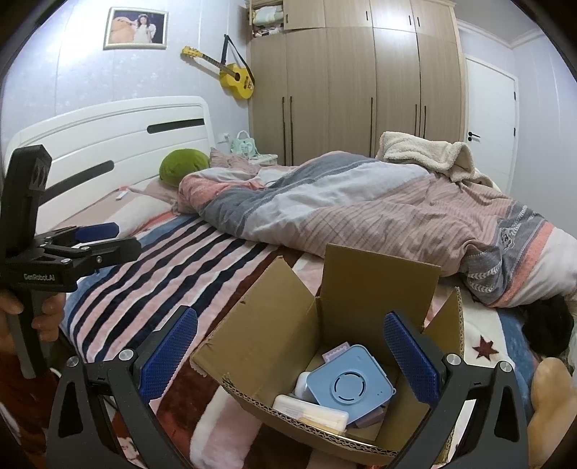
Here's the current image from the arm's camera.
**Work out how far the white headboard seen at (x=119, y=144) is from the open cardboard box seen at (x=274, y=346). Give it in inches. Just the number.**
48.6

**Work out how far the surface at (x=212, y=407) is from the surface at (x=275, y=66). Give it in inches. Just the number.**
96.5

**Work out how far the surface at (x=343, y=215) is from the cream flat case seen at (x=310, y=415). Give it in inches. Just the number.**
15.8

**Work out how far the surface at (x=378, y=146) is from the surface at (x=371, y=218). Give it in inches. Just the number.**
65.4

**Work out how far the surface at (x=324, y=352) is from the surface at (x=385, y=279). Give it in inches. Just the number.**
6.0

**What's the camera depth reading for the surface at (x=385, y=279)? Give it in inches. Just the number.**
8.7

**Tell me how far into the scene the open cardboard box seen at (x=274, y=346) sits, measured from the camera. Give it in inches. Just the number.**
8.2

